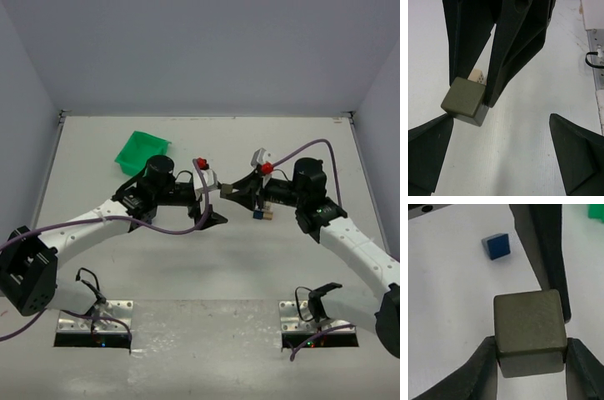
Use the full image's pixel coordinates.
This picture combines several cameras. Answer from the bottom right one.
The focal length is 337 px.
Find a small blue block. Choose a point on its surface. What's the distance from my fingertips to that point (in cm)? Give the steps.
Where the fingertips would meet: at (535, 337), depth: about 14.9 cm
Small blue block: at (497, 246), depth: about 44.3 cm
Ahead = object depth - fingertip depth = 44.3 - 14.9 = 29.4 cm
Right of the fingertips: about -5.3 cm
Down from the fingertips: about -8.5 cm
Straight-line distance = sqrt(ahead^2 + right^2 + down^2) = sqrt(29.4^2 + (-5.3)^2 + (-8.5)^2) = 31.1 cm
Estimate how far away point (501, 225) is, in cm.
49.2
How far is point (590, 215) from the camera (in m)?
0.493
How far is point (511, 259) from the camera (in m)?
0.458
